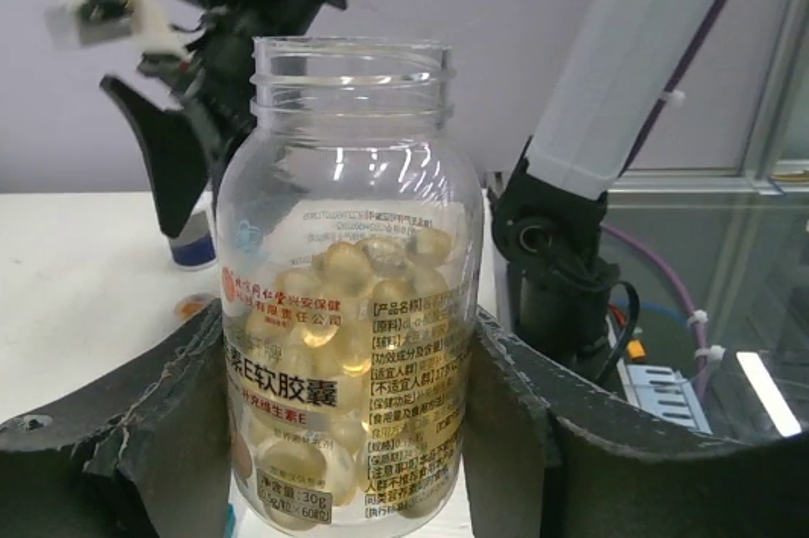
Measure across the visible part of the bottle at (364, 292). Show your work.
Actual size ≈ 4.6 cm
Edges: (222, 285), (474, 299)
Size in the image = sqrt((474 - 222)^2 + (299 - 285)^2) = 252 px
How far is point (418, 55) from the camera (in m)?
0.091
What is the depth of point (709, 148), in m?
0.672
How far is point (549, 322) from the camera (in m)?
0.419
